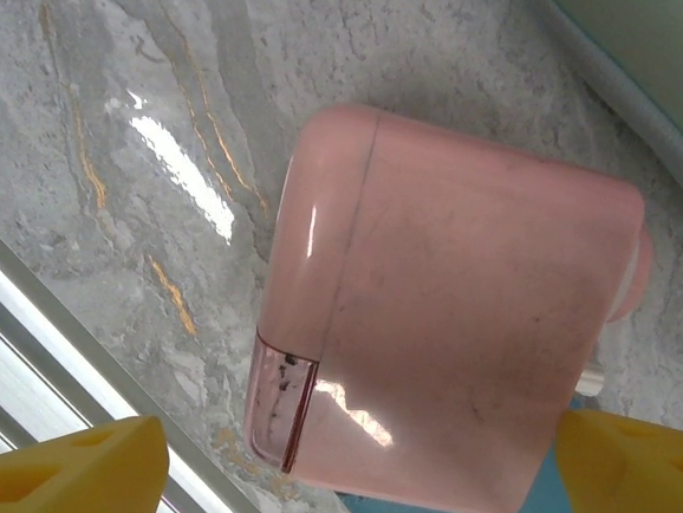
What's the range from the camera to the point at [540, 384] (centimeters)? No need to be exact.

Around 9 cm.

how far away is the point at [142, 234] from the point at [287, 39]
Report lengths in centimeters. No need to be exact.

About 7 cm.

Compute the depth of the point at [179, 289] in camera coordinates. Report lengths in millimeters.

About 144 mm from the camera.

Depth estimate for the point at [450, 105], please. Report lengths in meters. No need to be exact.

0.12 m, roughly.

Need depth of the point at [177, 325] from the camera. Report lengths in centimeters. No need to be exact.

15 cm from the camera.

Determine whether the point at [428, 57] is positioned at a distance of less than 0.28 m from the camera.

Yes.

